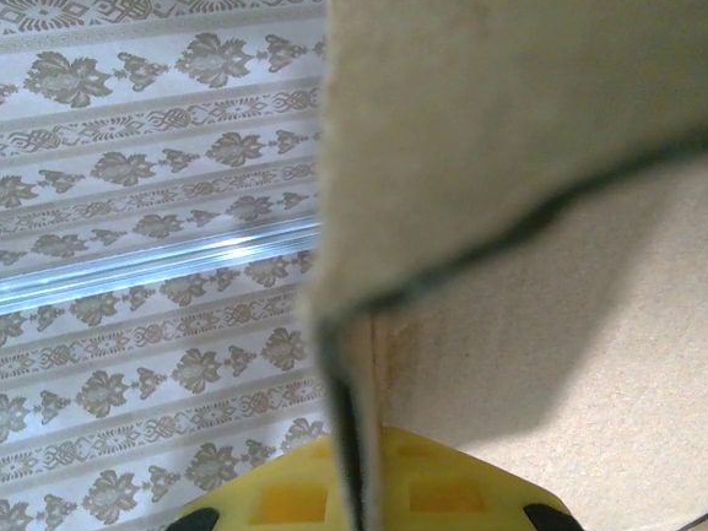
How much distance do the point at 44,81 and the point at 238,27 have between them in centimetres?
18.5

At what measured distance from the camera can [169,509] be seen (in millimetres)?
646

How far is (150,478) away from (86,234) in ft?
1.153

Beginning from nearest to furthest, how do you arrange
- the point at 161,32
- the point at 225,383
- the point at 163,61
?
the point at 161,32 < the point at 163,61 < the point at 225,383

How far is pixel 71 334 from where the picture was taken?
727 mm

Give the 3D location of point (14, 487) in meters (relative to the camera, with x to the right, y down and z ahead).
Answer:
(-0.456, 0.298, 0.643)

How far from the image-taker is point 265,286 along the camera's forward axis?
78.2 centimetres

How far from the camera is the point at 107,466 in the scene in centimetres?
66.1

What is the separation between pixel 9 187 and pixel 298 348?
1.398ft

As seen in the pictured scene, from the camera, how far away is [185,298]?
763mm

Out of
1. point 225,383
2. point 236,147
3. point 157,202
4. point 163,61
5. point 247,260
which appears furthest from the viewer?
point 247,260

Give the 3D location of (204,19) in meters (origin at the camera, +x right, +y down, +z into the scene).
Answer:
(-0.133, -0.219, 0.427)

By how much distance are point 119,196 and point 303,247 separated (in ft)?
0.956

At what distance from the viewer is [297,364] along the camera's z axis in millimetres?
736

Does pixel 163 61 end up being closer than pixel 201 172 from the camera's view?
Yes

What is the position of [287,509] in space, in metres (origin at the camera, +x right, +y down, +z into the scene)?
(-0.010, 0.038, 0.074)

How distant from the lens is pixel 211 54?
46.3 cm

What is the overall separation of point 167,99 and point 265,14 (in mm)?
141

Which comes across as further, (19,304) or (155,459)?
(19,304)

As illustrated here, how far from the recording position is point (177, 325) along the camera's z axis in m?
0.745

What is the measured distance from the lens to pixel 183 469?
66.7cm

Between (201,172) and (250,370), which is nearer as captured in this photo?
(201,172)

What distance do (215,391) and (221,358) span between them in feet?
0.163
